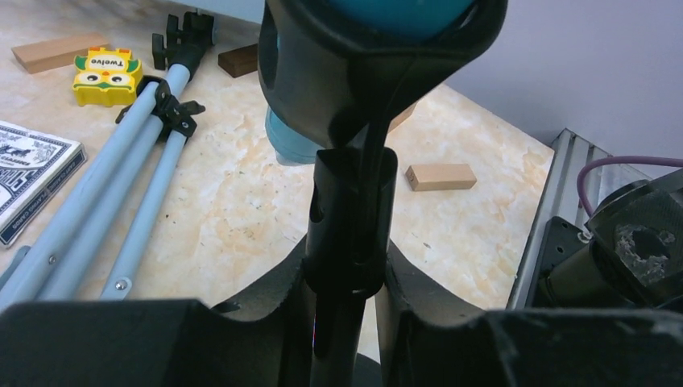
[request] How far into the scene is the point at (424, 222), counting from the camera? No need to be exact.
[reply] 34cm
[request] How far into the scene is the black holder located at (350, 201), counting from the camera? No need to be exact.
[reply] 8cm
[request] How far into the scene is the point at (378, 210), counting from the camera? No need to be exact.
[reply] 8cm
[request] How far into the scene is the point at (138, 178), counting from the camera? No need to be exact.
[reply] 28cm
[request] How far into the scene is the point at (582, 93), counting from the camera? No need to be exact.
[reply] 48cm
